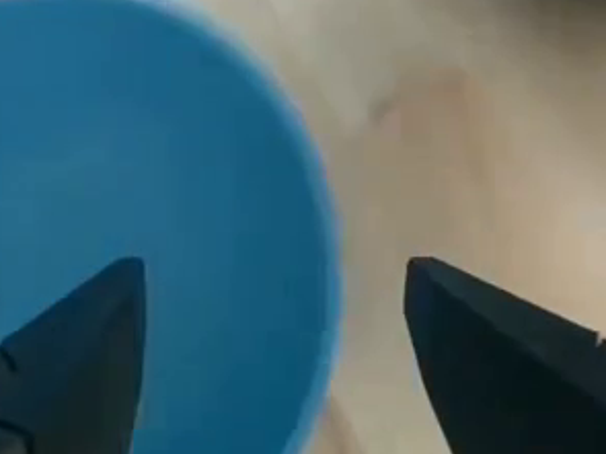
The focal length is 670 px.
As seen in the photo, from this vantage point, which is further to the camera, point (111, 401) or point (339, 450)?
point (339, 450)

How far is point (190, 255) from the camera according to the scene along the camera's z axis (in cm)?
20.5

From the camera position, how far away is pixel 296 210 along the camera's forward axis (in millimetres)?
156

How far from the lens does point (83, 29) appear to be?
0.549 ft

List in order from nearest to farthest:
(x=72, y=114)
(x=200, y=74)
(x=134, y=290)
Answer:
(x=134, y=290) < (x=200, y=74) < (x=72, y=114)

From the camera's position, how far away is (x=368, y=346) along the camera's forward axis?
213 millimetres

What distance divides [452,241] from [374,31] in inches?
2.94

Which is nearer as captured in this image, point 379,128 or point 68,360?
point 68,360

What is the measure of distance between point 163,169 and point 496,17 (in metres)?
0.120

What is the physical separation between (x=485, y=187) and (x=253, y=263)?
0.079 metres

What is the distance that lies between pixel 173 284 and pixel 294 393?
0.224ft

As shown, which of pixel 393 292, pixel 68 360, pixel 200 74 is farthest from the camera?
pixel 393 292

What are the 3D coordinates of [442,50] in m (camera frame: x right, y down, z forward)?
(0.046, -0.059, 0.224)

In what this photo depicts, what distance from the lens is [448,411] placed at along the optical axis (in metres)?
0.097

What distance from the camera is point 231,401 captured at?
18.3 cm

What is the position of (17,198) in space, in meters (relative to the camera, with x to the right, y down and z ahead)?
(-0.091, -0.009, 0.206)

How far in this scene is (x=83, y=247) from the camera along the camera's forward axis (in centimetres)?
21.0

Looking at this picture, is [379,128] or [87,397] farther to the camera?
[379,128]

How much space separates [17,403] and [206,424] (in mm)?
132

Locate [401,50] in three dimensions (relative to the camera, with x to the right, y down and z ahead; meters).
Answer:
(0.033, -0.059, 0.225)

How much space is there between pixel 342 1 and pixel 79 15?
0.326 feet

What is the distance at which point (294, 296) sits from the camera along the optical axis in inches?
6.50

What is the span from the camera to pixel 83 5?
0.528 ft
